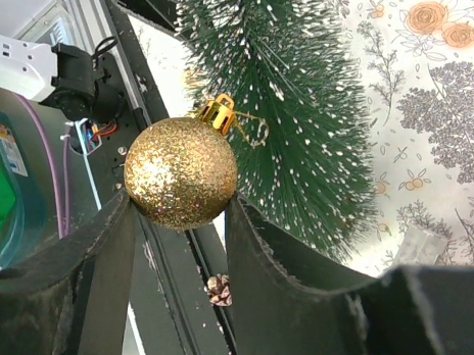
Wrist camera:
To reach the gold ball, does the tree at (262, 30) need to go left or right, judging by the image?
Left

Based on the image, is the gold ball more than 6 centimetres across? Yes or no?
No

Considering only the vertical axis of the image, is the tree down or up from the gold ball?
Up

